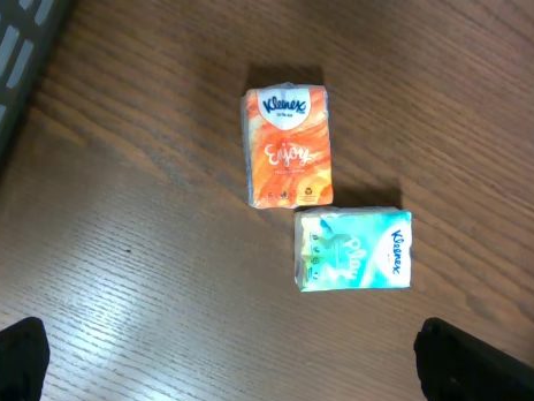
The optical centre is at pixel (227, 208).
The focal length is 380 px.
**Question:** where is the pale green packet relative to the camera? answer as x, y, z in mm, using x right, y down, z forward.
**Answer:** 79, 21, 237

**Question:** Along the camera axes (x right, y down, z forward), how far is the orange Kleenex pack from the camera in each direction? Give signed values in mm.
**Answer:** 35, -61, 230

